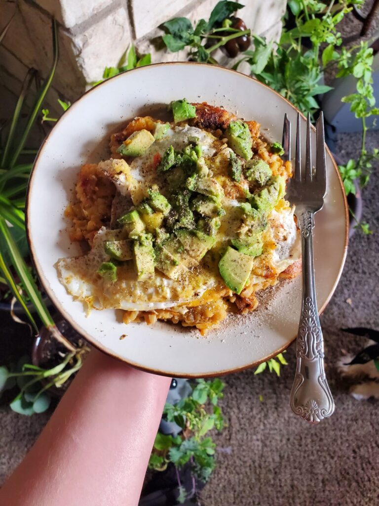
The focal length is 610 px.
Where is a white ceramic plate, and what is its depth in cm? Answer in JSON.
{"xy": [90, 146], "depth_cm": 41.6}
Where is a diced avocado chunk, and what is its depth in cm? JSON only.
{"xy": [235, 269], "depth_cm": 39.1}
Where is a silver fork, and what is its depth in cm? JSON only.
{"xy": [308, 332], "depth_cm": 38.6}
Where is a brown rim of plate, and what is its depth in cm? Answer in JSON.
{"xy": [81, 330], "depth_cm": 39.0}
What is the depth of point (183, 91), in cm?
42.6
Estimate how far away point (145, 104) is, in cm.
42.4
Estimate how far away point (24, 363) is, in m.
0.530
